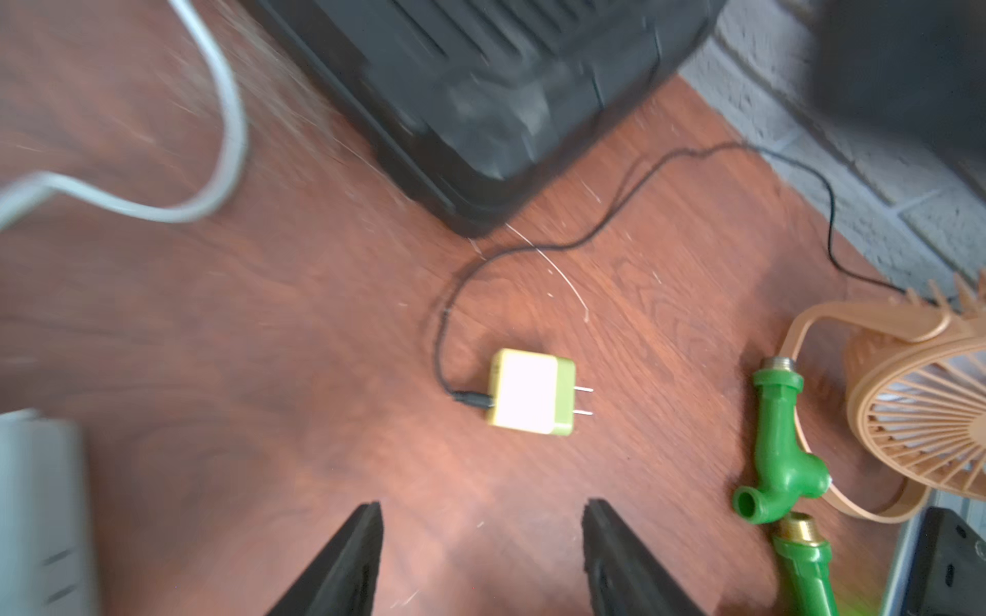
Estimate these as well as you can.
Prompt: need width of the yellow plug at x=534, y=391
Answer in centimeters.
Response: 5.2 centimeters or so.

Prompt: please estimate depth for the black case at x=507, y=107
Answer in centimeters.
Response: Depth: 16.7 centimeters.

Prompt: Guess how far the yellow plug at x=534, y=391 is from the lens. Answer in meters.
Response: The depth is 0.201 meters.

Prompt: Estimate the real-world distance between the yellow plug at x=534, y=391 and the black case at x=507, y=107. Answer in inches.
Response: 5.6 inches

